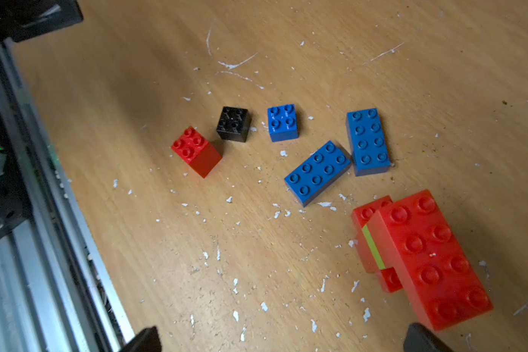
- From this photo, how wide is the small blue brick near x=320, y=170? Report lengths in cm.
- Approximately 3.4 centimetres.
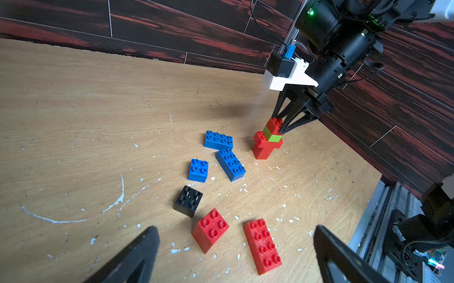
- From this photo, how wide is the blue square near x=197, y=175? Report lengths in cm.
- Approximately 3.1 centimetres.
